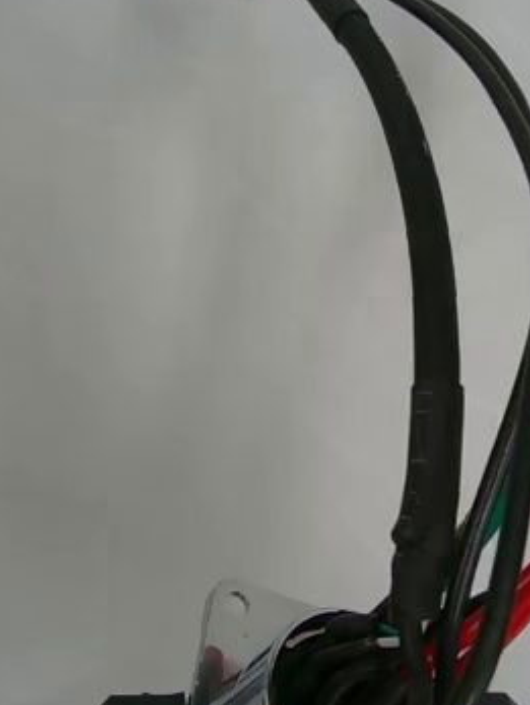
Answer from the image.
Q1. Report the depth value at the spot at pixel (74, 671). Roughly is fine.
A1. It's roughly 33 cm from the lens.

Q2. Could you work out the distance between the spot at pixel (368, 602) and the spot at pixel (230, 488)? Roughly is fine.
A2. That's roughly 7 cm.

Q3. What's the as-the-crow-flies distance from the spot at pixel (218, 5) to the spot at pixel (74, 671)? Roughly is fine.
A3. Somewhere around 26 cm.

Q4. Check if the spot at pixel (368, 602) is closer to camera than the spot at pixel (366, 133). Write 1 for yes and 0 for no.
A4. 0

Q5. How far away from the viewer does the spot at pixel (218, 5) sit? Roughly is fine.
A5. The depth is 22 cm.

Q6. Is the spot at pixel (244, 224) out past 59 cm from the camera? Write 1 for yes and 0 for no.
A6. 0

